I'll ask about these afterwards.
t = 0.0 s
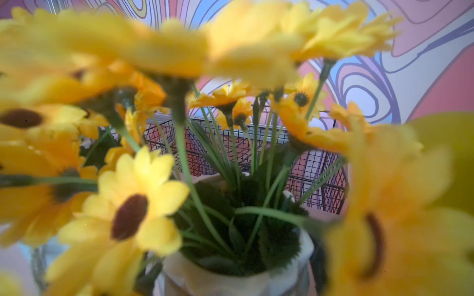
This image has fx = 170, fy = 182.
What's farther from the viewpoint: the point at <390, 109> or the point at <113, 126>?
The point at <390, 109>.
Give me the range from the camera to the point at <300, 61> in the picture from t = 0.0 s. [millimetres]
65 millimetres.
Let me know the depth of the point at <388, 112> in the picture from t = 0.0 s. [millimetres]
314 millimetres.
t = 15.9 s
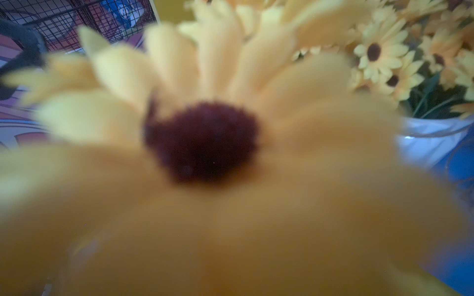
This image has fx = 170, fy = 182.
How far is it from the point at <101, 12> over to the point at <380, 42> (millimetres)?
489 millimetres.
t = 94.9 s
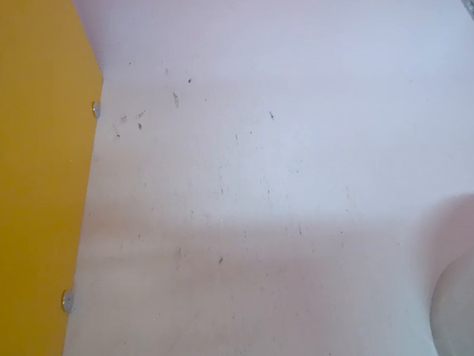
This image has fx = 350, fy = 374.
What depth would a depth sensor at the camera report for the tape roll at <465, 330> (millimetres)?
159 millimetres.
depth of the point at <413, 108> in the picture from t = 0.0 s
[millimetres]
299 millimetres.
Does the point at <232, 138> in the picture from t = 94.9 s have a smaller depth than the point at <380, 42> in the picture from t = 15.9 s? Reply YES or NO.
NO.
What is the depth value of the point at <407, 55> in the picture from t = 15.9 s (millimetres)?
113 millimetres.
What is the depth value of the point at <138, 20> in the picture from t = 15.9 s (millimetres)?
372 millimetres.
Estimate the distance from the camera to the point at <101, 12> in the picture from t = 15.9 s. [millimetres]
352 millimetres.
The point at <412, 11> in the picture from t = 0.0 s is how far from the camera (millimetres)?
276 millimetres.
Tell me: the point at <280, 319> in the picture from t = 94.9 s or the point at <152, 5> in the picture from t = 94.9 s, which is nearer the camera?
The point at <280, 319> in the picture from t = 94.9 s.
